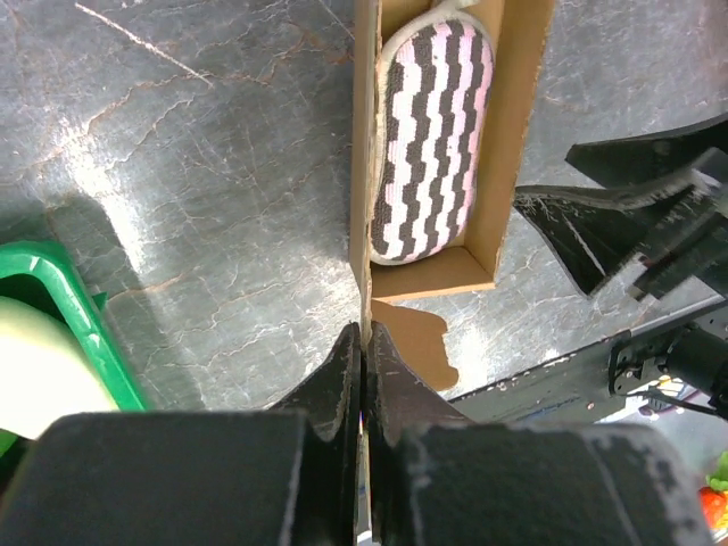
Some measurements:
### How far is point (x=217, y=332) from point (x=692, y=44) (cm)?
~44.6 cm

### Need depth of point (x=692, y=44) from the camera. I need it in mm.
~372 mm

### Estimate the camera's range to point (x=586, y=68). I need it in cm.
~34.0 cm

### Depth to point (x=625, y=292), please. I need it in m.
~0.459 m

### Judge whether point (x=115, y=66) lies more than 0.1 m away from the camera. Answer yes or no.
yes

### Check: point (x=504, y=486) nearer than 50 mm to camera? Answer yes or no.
yes

